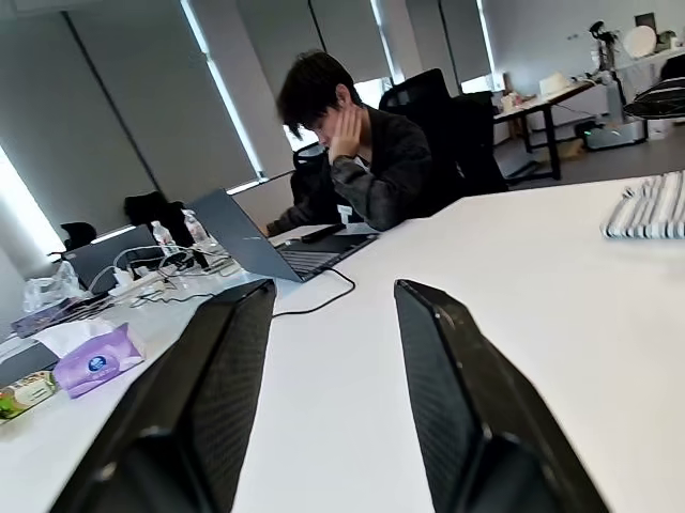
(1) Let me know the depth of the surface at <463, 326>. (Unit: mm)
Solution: 68
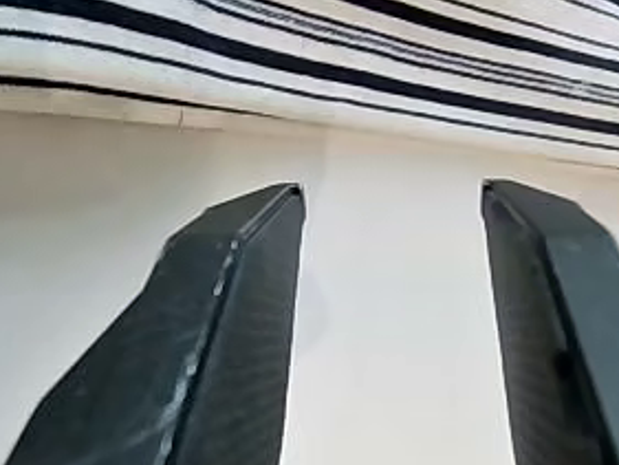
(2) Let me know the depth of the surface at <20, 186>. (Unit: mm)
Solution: 115
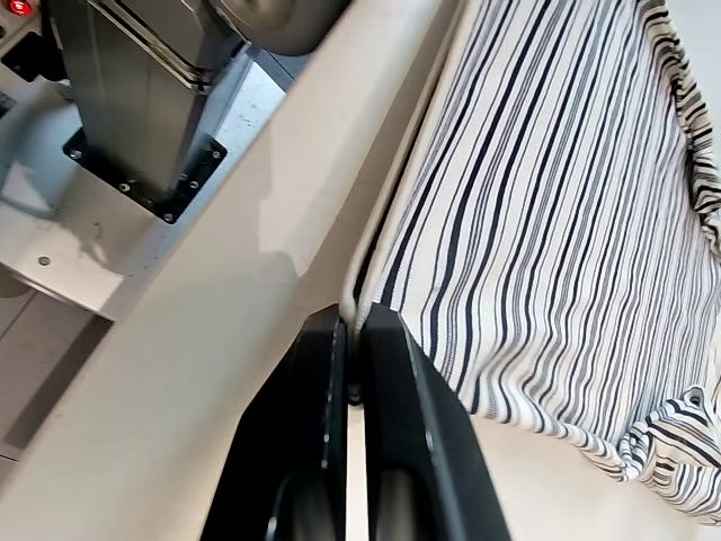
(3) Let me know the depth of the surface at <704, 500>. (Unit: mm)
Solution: 241
